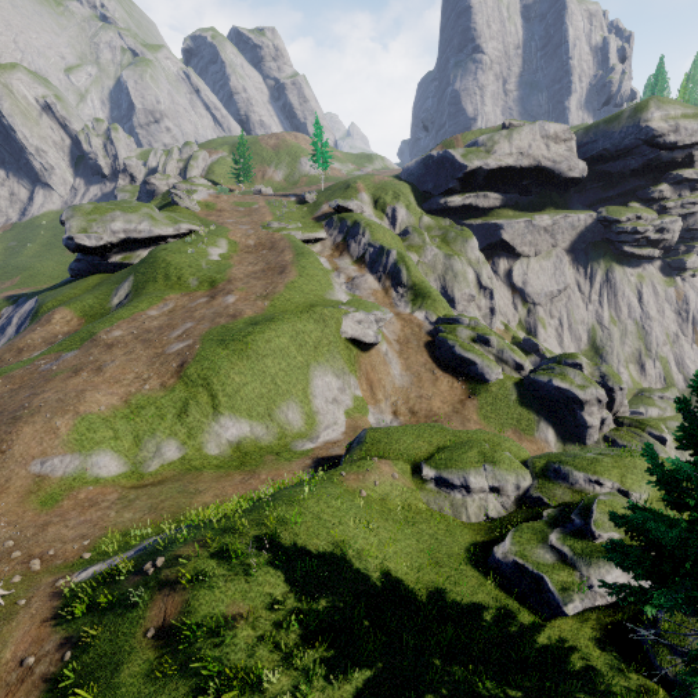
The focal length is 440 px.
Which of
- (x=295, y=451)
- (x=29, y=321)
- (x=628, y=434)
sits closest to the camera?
(x=295, y=451)

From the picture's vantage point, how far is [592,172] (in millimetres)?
67079

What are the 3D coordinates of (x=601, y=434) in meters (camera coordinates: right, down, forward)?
(19.04, 6.44, 31.75)

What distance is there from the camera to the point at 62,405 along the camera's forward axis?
25.7 metres

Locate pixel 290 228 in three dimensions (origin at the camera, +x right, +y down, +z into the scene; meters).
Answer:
(-6.76, -14.38, 53.62)

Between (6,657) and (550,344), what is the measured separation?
62.5 m

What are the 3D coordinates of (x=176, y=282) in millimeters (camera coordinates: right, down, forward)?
(-15486, -6022, 41559)

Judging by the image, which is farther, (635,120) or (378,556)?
(635,120)

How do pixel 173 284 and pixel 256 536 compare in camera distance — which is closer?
pixel 256 536

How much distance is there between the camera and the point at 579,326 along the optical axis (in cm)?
6394

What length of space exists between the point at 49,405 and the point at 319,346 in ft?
52.6

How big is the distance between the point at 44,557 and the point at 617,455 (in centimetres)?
2503

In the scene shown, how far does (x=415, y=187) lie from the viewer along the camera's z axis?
6837 centimetres

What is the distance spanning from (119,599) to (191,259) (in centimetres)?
3441

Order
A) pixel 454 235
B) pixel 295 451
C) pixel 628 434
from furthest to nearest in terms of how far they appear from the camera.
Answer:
pixel 454 235, pixel 628 434, pixel 295 451

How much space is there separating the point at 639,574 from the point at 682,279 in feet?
248

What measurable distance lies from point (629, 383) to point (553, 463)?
164 ft

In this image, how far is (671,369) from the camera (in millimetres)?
61653

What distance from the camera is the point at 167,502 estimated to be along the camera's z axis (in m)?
22.0

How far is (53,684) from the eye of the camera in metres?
13.6

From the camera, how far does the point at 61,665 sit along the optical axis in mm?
13957

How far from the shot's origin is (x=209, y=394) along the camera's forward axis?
28.0 m

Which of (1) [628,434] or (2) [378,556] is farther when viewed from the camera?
(1) [628,434]
